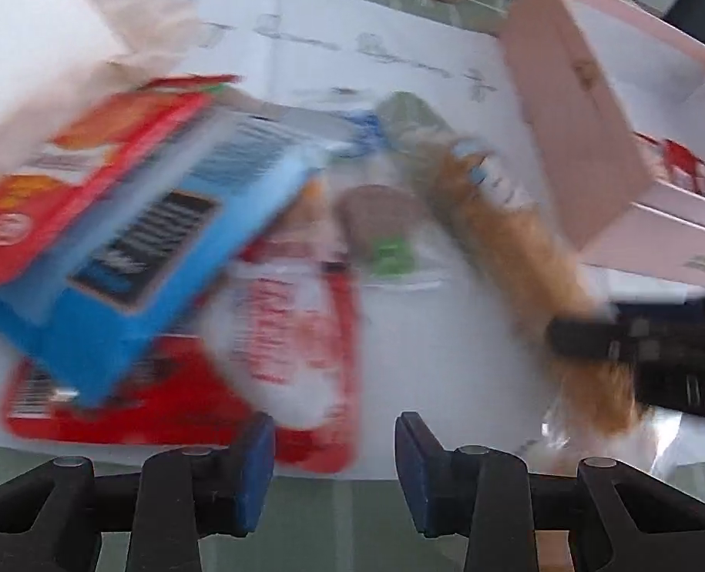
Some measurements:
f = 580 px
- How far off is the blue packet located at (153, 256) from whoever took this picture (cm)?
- It's 17.4 cm away.
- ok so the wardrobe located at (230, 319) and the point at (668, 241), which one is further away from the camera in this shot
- I can't tell, because I don't see any wardrobe.
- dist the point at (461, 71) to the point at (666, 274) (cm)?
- It's about 17.4 cm.
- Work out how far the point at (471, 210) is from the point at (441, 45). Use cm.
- Roughly 15.8 cm.
